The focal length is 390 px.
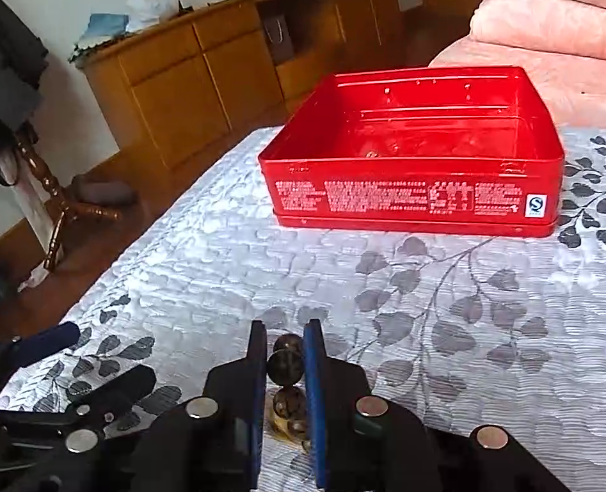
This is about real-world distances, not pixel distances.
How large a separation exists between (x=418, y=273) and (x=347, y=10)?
2.389 metres

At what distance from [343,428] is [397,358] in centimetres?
16.4

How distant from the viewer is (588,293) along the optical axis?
216 mm

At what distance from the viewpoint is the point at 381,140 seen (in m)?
0.448

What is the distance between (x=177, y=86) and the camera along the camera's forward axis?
153.5 centimetres

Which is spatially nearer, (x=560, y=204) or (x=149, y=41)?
(x=560, y=204)

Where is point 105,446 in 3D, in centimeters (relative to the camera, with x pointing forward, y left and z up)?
(6.4, 3.9, -4.1)

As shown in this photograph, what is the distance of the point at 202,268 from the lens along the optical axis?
344 mm

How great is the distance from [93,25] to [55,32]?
20.4cm

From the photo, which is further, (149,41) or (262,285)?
(149,41)

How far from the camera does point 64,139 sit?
5.305ft

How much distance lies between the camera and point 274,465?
7.55 inches

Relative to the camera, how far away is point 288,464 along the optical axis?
19.2cm

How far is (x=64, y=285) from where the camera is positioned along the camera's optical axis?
51.94 inches

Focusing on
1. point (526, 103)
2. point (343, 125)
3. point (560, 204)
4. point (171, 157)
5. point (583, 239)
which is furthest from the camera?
point (171, 157)

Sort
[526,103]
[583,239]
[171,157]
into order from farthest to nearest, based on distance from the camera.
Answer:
[171,157], [526,103], [583,239]

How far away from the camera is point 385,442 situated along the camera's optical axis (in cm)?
7.0

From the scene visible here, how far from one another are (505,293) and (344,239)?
5.49 inches

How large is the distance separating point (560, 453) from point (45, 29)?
2119 mm

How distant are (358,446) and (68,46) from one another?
2054 mm

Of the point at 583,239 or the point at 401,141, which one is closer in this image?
the point at 583,239

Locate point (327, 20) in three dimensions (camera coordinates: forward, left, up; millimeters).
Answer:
(2124, -163, 1377)

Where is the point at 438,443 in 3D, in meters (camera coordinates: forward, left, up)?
(0.075, -0.030, -0.043)
